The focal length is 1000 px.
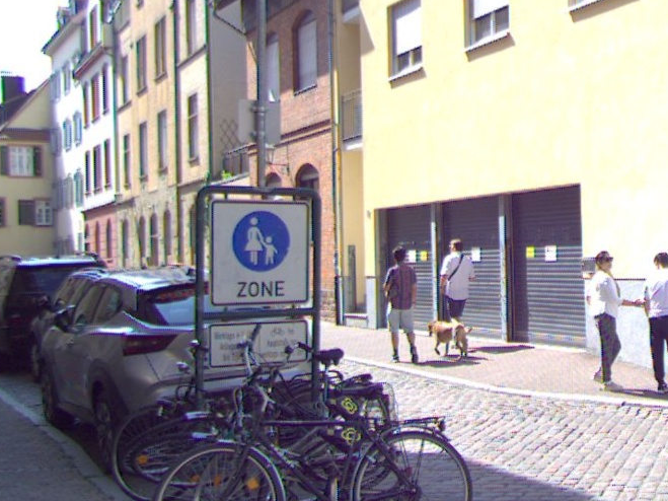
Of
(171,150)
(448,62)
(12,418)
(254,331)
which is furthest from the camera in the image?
(171,150)

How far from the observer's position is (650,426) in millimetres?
8991

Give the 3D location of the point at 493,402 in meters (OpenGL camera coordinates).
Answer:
(1.72, -1.59, -10.74)

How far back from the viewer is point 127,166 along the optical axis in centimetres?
4546

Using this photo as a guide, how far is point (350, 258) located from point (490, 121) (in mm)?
7167

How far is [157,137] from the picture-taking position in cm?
3993

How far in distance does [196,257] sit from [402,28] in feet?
43.4

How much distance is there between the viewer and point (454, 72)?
1767cm

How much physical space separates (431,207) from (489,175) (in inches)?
102

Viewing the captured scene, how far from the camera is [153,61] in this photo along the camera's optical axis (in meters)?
40.2

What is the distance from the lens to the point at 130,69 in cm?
4355

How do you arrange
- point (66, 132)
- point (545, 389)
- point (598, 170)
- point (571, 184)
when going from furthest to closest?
point (66, 132), point (571, 184), point (598, 170), point (545, 389)

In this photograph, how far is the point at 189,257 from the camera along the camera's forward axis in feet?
24.1

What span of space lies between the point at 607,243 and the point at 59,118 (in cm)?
5126

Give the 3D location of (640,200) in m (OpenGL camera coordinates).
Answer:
(4.06, 0.66, -12.84)

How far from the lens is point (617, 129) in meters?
13.3

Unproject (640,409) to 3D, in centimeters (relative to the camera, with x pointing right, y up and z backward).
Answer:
(317, -160, -1003)

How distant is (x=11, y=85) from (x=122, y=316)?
6515 centimetres

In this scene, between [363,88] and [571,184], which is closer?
[571,184]

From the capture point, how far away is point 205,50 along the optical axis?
3368cm

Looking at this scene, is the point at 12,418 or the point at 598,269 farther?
the point at 598,269

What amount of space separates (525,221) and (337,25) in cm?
838

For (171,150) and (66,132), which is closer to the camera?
(171,150)
